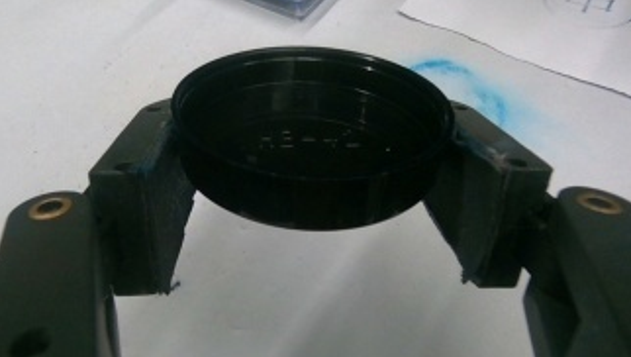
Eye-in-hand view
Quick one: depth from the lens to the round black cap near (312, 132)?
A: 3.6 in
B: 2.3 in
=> A: 3.6 in
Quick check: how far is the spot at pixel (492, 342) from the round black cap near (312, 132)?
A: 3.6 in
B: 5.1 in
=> A: 3.6 in
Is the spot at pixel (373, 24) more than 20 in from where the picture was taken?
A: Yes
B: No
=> B: No
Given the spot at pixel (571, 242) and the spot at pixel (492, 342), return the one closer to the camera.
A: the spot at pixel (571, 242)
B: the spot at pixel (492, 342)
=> A: the spot at pixel (571, 242)
